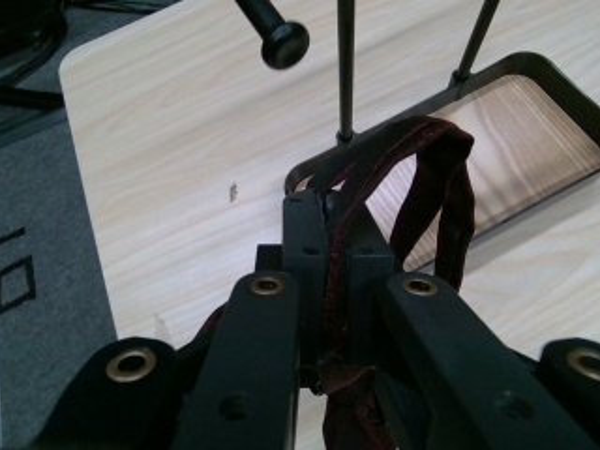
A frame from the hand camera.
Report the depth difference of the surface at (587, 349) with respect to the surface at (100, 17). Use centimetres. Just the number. -128.4
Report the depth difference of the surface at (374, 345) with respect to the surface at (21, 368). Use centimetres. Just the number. -85.3
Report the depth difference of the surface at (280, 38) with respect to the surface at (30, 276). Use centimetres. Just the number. -92.3
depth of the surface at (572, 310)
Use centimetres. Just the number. 24.5
